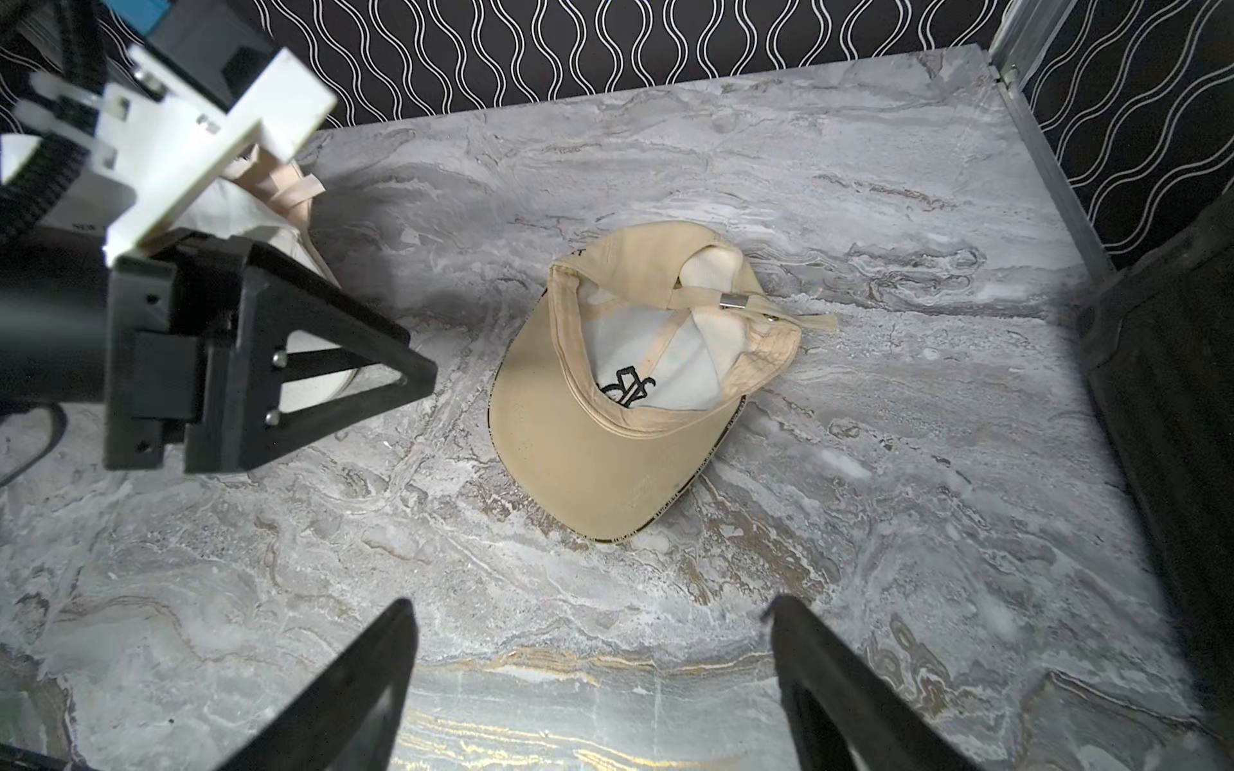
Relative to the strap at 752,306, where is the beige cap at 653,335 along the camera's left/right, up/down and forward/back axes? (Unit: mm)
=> Left by 74 millimetres; down by 17 millimetres; forward by 46 millimetres
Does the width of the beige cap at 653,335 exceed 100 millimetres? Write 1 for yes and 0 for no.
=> 1
